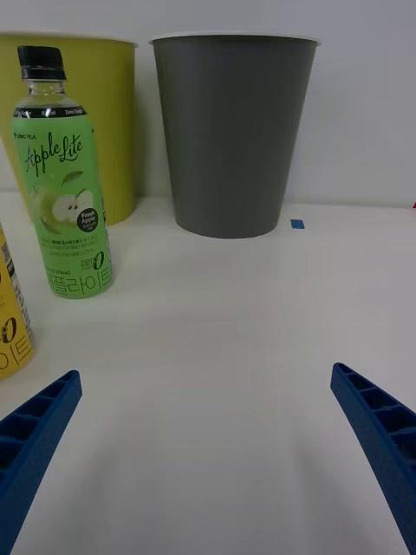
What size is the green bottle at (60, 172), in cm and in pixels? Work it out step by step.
Actual size ≈ 20.2 cm
Edge pixels: (35, 46), (85, 296)
Size in the image = √((85 − 35)² + (296 − 46)²) = 255 px
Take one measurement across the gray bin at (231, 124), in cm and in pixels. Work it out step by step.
Actual size ≈ 22.6 cm
Edge pixels: (235, 34), (235, 238)
Size in the image = 238 − 34 = 204 px
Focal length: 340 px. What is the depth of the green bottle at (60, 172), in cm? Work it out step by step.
Depth = focal length × actual size ÷ size in the image = 340 × 20.2 ÷ 255 = 26.9 cm
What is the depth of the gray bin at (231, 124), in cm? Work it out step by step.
Depth = focal length × actual size ÷ size in the image = 340 × 22.6 ÷ 204 = 37.7 cm
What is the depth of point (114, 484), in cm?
17.9
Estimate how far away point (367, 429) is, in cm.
11.2
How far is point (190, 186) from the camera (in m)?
0.44
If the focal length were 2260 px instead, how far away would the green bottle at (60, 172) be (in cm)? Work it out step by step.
Depth = focal length × actual size ÷ size in the image = 2260 × 20.2 ÷ 255 = 179.0 cm
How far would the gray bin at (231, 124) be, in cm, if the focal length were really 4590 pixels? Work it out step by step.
Depth = focal length × actual size ÷ size in the image = 4590 × 22.6 ÷ 204 = 508.5 cm
